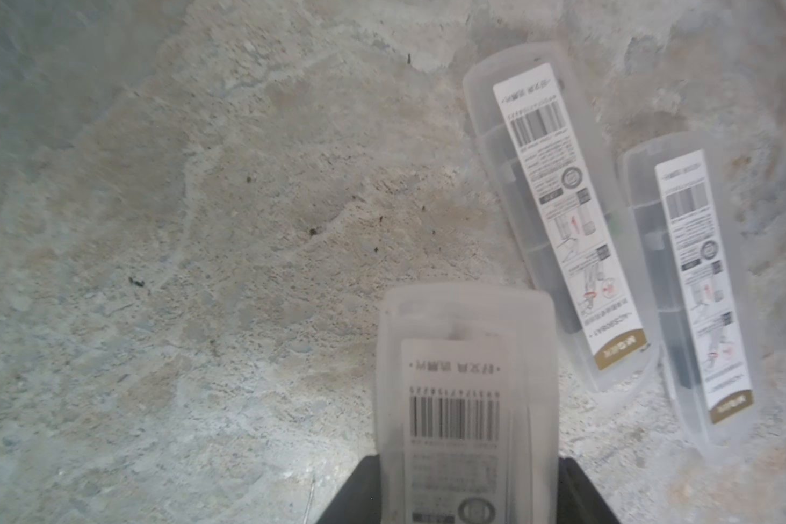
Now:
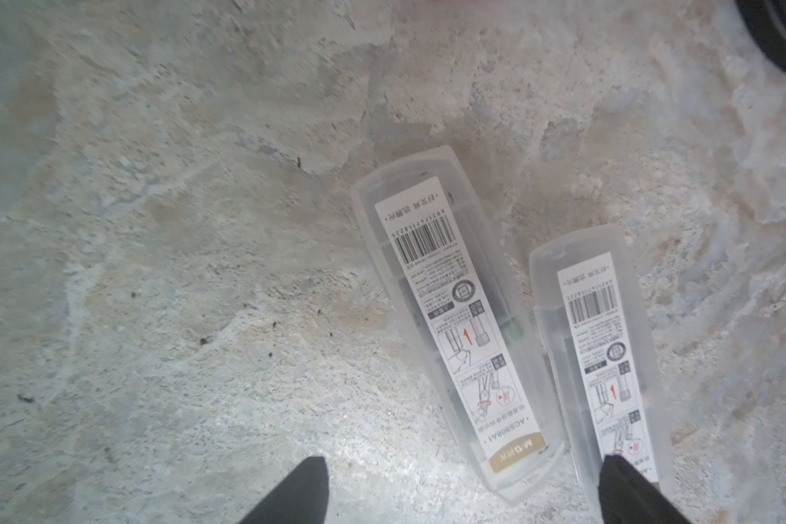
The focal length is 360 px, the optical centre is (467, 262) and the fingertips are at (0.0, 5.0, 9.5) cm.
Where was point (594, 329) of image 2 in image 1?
[689, 225]
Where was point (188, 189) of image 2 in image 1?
[306, 78]
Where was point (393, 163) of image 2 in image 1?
[505, 51]
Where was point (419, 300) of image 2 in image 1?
[531, 184]
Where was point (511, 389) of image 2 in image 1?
[615, 281]
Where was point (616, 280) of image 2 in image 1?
[707, 178]
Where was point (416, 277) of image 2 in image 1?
[529, 160]
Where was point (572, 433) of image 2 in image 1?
[666, 338]
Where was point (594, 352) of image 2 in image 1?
[689, 249]
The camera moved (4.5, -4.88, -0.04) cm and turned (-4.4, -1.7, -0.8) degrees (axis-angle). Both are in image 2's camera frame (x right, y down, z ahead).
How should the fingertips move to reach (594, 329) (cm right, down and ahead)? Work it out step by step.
In image 1: (689, 225)
Lens distortion: small
With the camera's turn undone = (689, 225) rotated by (4.4, 1.7, 0.8) degrees = (707, 199)
Disparity in y = 199 - 329 = -130 px
Pixels from centre = 199 - 262 = -63 px
Depth = (focal length * move down - pixels from centre * move ahead) / disparity = (360 * (-4.88) - (-63) * (-0.04)) / (-130) = (-1756.8 - 2.52) / (-130) = -1759.32 / (-130) = 13.5 cm
Right of the camera: about 4.8 cm
Down from the camera: about 2.3 cm
From the fingertips = (right, down, depth) - fingertips = (4.8, 2.3, 13.5) - (0.0, 5.0, 9.5) = (4.8, -2.7, 4.0) cm
If I closed now, would that point be between the fingertips? no
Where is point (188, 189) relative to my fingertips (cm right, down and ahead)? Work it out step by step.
In image 1: (306, 78)
Lens distortion: small
With the camera's turn undone = (306, 78) rotated by (4.4, 1.7, 0.8) degrees = (315, 42)
Disparity in y = 42 - 189 = -147 px
Pixels from centre = 42 - 262 = -220 px
Depth = (focal length * move down - pixels from centre * move ahead) / disparity = (360 * (-4.88) - (-220) * (-0.04)) / (-147) = (-1756.8 - 8.8) / (-147) = -1765.6 / (-147) = 12.0 cm
Right of the camera = (x - centre x) * depth / focal length = (188 - 467) * 12.0 / 360 = -9.3 cm
Down from the camera = (y - centre y) * depth / focal length = (189 - 262) * 12.0 / 360 = -2.4 cm
From the fingertips = (right, down, depth) - fingertips = (-9.3, -2.4, 12.0) - (0.0, 5.0, 9.5) = (-9.3, -7.4, 2.5) cm
If I closed now, would that point be between the fingertips? no
